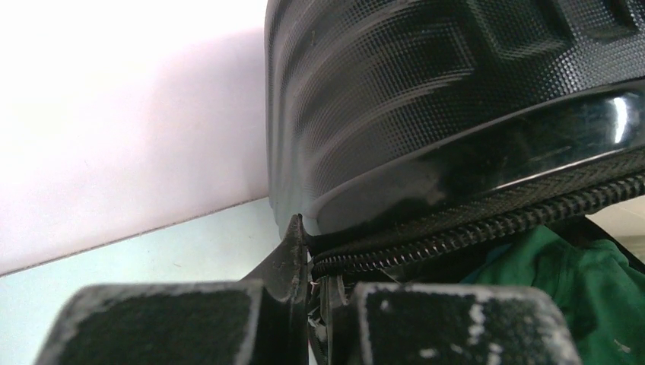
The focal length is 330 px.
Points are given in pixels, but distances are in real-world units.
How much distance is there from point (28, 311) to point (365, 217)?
1.924ft

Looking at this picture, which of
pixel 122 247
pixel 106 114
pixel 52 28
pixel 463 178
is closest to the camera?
pixel 463 178

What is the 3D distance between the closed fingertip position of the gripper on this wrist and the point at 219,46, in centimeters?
32.4

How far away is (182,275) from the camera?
0.493m

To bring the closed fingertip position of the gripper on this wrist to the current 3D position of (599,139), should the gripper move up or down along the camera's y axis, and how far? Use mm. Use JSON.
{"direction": "up", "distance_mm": 30}

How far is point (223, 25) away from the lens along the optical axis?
0.373 meters

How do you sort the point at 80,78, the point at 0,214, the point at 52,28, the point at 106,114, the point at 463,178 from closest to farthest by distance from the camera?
the point at 463,178
the point at 52,28
the point at 80,78
the point at 106,114
the point at 0,214

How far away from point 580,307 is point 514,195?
1.148 ft

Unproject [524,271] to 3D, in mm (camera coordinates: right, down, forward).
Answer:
(234, 103, 379)

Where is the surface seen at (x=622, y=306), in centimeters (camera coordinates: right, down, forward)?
(30.2, 12.4, 32.8)

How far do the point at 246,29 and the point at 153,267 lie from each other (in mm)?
375

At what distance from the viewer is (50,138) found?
38.7cm

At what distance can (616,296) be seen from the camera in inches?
13.11

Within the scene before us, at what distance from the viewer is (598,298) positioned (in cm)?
33.6

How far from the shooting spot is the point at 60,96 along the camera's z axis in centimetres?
36.1

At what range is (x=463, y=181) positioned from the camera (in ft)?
0.307

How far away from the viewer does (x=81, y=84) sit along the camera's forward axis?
0.361m

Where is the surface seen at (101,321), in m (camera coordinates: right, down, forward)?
(-0.022, 0.014, 0.032)

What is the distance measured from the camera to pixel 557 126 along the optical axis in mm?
92

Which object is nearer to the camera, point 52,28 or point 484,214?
point 484,214

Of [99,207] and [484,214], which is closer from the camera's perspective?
[484,214]

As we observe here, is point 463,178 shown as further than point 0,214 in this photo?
No

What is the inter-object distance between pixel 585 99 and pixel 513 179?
0.099ft

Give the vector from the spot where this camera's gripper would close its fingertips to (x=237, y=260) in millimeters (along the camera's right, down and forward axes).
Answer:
(-134, 102, 362)

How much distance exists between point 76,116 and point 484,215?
45.3 cm

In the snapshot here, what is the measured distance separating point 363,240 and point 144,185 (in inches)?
18.65

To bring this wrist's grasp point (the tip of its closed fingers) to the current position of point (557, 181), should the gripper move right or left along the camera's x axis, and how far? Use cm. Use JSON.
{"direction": "right", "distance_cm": 6.8}
